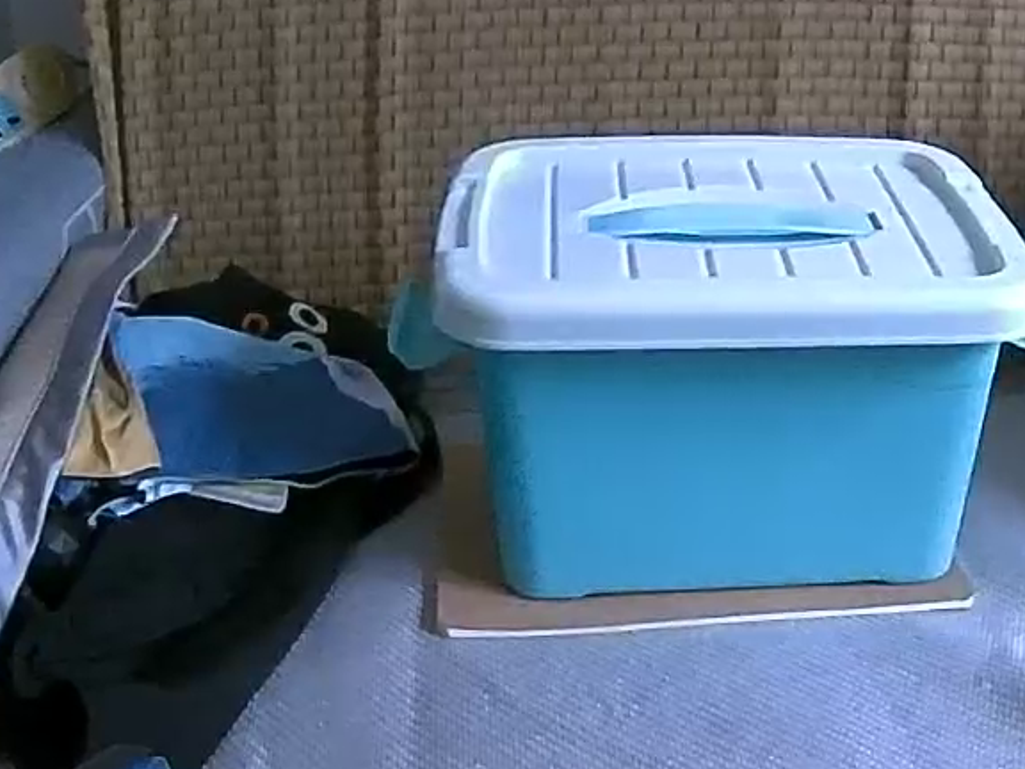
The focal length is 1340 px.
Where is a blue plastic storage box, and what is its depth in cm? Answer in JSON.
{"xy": [737, 351], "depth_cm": 54.1}
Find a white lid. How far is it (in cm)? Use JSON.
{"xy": [559, 239], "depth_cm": 57.3}
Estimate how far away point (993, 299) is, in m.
0.523
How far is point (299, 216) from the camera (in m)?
0.817
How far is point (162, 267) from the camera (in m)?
0.826
